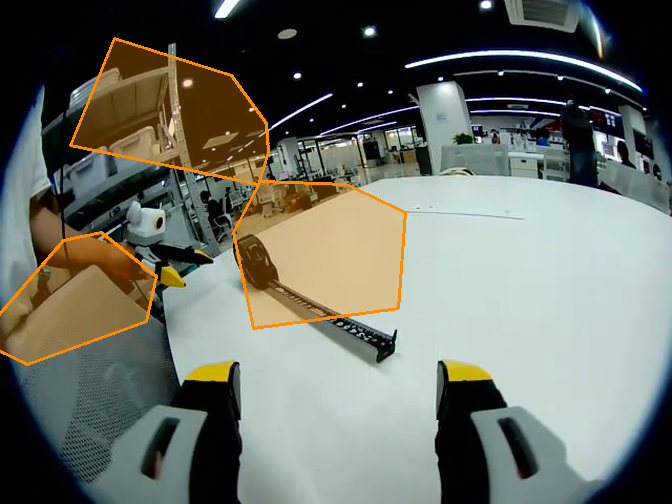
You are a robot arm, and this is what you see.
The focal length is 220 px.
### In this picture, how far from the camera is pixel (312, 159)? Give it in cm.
541.9 centimeters

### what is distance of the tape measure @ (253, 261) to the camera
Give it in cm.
33.9 centimeters

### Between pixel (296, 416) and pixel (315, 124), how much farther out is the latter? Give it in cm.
505.6 centimeters

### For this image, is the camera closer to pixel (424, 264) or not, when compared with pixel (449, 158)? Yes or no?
yes

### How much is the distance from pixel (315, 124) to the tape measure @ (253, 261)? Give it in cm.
611.4 centimeters

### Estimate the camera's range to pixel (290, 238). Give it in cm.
56.9 centimeters

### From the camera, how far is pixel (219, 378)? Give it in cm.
10.9 centimeters

